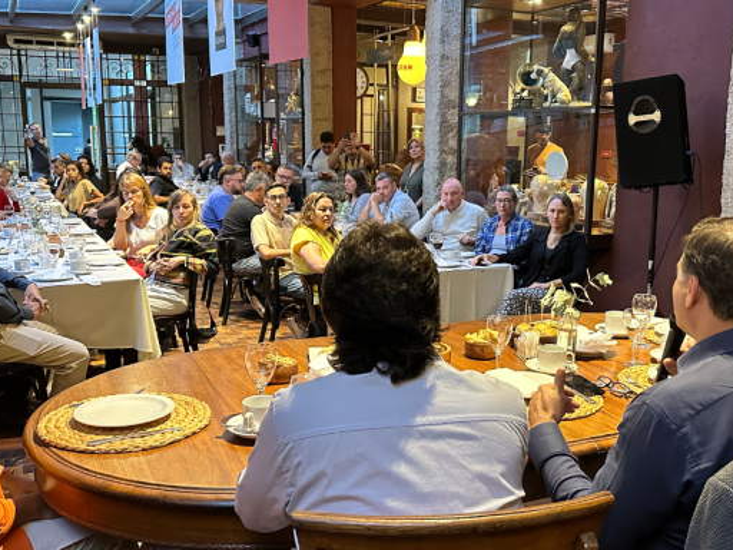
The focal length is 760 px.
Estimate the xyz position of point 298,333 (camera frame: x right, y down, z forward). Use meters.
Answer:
(-0.37, 0.32, 4.24)

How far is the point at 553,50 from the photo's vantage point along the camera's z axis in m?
6.17

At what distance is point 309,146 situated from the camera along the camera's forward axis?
415 inches

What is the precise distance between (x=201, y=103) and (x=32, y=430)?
16.3 metres

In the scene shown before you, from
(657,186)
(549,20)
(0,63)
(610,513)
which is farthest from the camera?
(0,63)

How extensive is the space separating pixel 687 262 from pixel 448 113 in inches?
235

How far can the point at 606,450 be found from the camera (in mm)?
1804

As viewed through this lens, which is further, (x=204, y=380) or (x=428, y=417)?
(x=204, y=380)

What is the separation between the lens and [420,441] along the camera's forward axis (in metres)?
1.29

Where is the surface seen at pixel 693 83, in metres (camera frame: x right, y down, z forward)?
(2.14, -1.25, 4.85)

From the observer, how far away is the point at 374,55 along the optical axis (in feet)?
36.1

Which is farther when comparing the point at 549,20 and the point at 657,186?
the point at 549,20

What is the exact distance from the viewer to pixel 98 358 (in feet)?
17.7

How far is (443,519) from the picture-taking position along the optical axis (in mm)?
1117

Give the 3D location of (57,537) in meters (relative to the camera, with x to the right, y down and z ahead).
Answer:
(-0.70, 0.60, 1.80)

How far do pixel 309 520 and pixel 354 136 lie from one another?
29.1 feet

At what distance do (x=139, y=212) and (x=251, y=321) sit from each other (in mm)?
1417

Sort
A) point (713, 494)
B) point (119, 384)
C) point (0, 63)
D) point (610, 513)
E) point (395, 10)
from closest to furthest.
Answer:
point (713, 494) < point (610, 513) < point (119, 384) < point (395, 10) < point (0, 63)

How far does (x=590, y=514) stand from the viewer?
1.18 metres

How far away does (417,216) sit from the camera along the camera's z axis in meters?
6.88

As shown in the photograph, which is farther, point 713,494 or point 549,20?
point 549,20

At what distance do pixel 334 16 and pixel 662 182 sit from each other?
21.2ft

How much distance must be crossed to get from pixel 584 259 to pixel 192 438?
3631 millimetres
